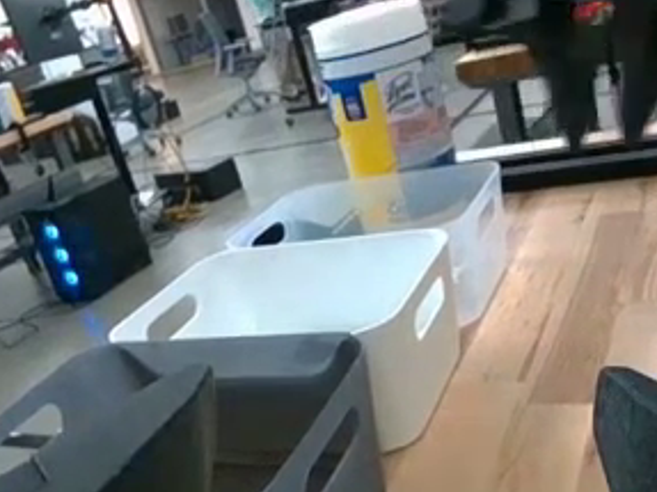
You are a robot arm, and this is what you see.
Looking at the spot at pixel (x=175, y=149) and the spot at pixel (x=507, y=136), the one further back is the spot at pixel (x=175, y=149).
Looking at the spot at pixel (x=264, y=321) and the spot at pixel (x=28, y=42), the one further back is the spot at pixel (x=28, y=42).
Looking at the spot at pixel (x=163, y=127) and the spot at pixel (x=37, y=58), the one further back is the spot at pixel (x=163, y=127).
Between the spot at pixel (x=507, y=136) and the spot at pixel (x=163, y=127), the distance is 4.23 m.
The range from the camera to the spot at pixel (x=337, y=1) is 5.39 m.
